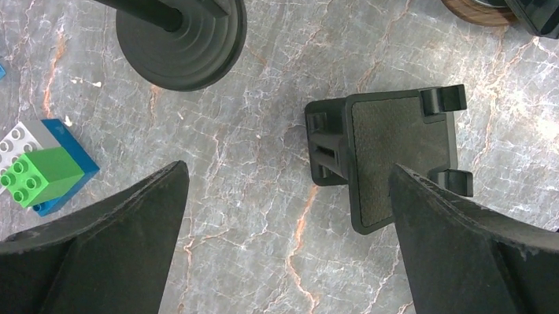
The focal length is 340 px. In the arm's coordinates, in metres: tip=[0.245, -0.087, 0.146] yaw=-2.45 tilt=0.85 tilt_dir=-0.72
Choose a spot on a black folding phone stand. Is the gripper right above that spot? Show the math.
Black folding phone stand: at (372, 130)
Where the gripper would land: (314, 147)
Offset right in the picture ≈ 0.037 m
Offset up in the picture ≈ 0.018 m
Picture right, in the arm's axes = (cos(yaw), sin(yaw)) = (cos(-2.45), sin(-2.45)) = (-0.770, -0.638)
Picture up, in the arm's axes = (-sin(yaw), cos(yaw)) = (0.638, -0.770)
Move = offset right × picture right + offset up × picture up = 0.037 × (-0.770, -0.638) + 0.018 × (0.638, -0.770) = (-0.017, -0.037) m
Goal = tip + move = (0.245, -0.087) + (-0.017, -0.037) = (0.228, -0.124) m
Length of the move = √((-0.017)² + (-0.037)²) = 0.041 m
Lined up (within 0.02 m)? 0.041 ≥ 0.02, so no
